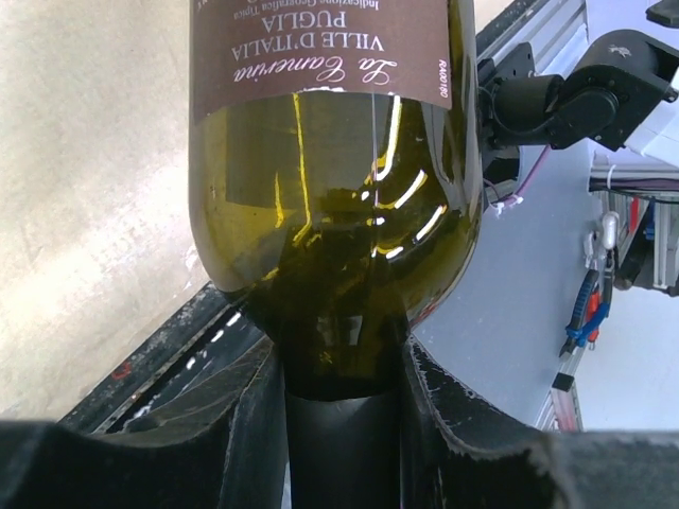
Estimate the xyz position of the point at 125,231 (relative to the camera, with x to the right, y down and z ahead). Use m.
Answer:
(-0.102, -0.011, 0.225)

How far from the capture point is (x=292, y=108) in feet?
0.288

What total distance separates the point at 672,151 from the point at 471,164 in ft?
1.099

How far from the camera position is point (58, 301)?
20.9 cm

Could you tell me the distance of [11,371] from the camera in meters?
0.200

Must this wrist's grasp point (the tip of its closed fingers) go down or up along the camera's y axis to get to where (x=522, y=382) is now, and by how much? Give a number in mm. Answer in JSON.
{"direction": "down", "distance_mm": 148}

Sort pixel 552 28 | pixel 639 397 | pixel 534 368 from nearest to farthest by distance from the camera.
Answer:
pixel 552 28
pixel 534 368
pixel 639 397

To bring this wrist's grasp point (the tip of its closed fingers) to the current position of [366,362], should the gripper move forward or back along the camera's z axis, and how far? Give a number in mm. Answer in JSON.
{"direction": "back", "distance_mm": 44}

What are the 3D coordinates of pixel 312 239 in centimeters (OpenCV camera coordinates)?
(-0.5, -0.3, 9.0)

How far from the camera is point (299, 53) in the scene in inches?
3.45

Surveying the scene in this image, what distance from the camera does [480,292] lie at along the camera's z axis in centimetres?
48.0

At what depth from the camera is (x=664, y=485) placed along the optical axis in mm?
30

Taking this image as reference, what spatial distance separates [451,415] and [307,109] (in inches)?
2.40

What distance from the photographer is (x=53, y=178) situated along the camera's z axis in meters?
0.201

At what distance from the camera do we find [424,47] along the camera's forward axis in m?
0.092

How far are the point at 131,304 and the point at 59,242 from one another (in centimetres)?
4.4

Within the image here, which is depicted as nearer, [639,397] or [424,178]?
[424,178]

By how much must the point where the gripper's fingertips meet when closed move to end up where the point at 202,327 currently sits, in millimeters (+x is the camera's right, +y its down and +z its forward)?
(-79, 16, 114)

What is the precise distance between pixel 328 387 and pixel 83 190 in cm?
16.4

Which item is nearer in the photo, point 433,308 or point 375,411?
point 375,411

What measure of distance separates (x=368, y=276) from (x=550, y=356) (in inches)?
26.38

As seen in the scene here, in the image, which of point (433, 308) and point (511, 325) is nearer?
point (433, 308)

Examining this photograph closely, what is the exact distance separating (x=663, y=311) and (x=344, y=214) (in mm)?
2549

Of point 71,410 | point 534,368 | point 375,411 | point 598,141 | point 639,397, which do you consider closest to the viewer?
point 375,411

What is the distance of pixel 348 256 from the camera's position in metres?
0.090

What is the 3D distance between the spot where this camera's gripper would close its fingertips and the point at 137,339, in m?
0.138

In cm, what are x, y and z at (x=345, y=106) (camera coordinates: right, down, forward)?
(0.1, -2.8, 8.7)
